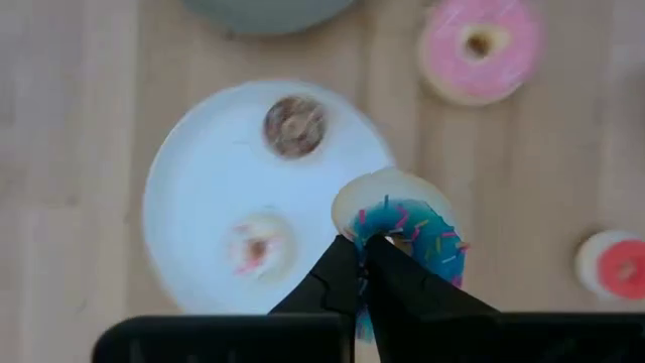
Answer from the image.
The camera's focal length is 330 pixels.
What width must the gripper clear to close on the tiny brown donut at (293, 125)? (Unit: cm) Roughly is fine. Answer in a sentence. For the tiny brown donut at (293, 125), the width is 5 centimeters.
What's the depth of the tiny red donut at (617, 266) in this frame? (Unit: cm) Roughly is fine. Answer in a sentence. From where the picture was taken, the tiny red donut at (617, 266) is about 24 centimeters away.
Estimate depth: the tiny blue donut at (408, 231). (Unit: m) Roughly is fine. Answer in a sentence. Looking through the camera, the tiny blue donut at (408, 231) is about 0.10 meters away.
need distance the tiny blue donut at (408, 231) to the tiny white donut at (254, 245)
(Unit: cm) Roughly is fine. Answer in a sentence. A string stretched from the tiny blue donut at (408, 231) to the tiny white donut at (254, 245) would measure 18 centimeters.
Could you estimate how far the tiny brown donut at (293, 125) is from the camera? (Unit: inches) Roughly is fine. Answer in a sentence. The camera is separated from the tiny brown donut at (293, 125) by 10 inches.
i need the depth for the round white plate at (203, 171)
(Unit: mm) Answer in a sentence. In this image, the depth of the round white plate at (203, 171) is roughly 262 millimeters.
